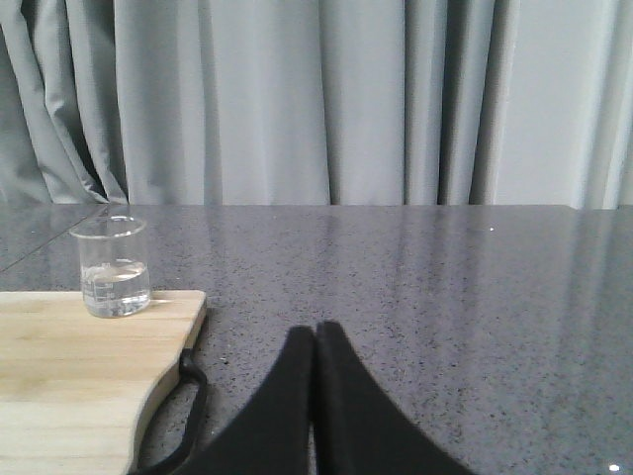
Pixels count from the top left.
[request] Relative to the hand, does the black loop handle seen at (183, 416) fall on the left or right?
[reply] left
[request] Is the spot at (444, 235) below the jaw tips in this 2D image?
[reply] no
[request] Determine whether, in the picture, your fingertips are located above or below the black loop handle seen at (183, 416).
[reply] above
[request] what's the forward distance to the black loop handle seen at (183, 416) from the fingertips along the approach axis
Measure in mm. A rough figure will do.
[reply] 118
